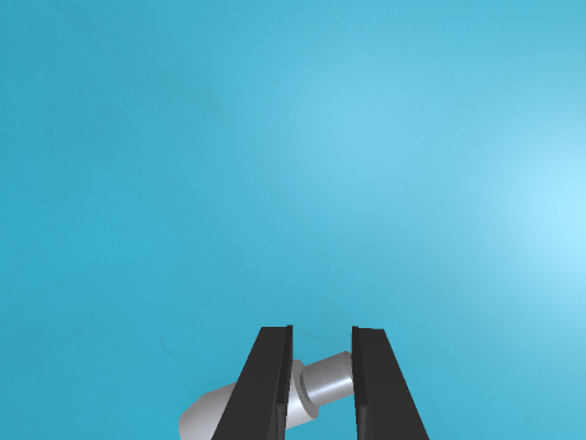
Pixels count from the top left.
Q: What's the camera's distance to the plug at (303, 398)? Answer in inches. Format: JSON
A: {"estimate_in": 5.4}
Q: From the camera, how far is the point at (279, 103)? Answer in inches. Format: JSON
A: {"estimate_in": 5.0}
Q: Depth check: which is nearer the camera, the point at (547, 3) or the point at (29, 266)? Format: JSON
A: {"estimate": "point at (547, 3)"}
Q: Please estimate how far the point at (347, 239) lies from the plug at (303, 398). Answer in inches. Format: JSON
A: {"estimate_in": 1.5}
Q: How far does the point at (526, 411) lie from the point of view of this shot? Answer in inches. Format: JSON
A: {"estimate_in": 5.8}
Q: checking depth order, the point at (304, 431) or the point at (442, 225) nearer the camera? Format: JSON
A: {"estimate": "point at (442, 225)"}
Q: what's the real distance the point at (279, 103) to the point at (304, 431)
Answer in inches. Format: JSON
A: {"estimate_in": 3.4}
